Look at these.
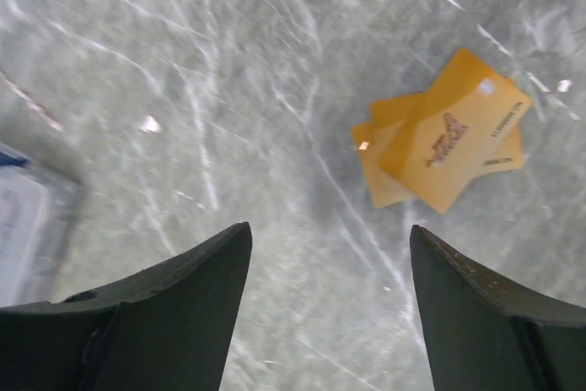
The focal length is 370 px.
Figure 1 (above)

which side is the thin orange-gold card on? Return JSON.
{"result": "right"}

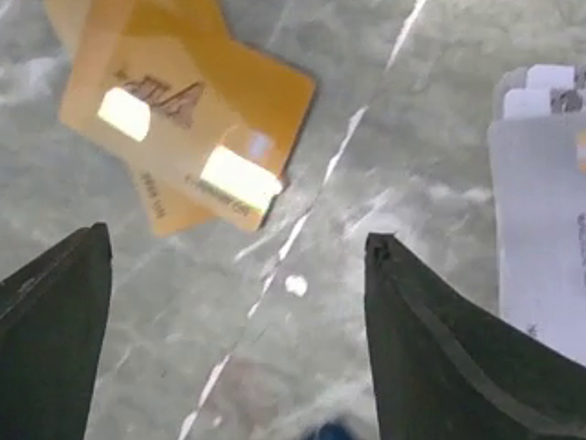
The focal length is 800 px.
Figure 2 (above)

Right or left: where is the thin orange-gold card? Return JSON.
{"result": "left"}

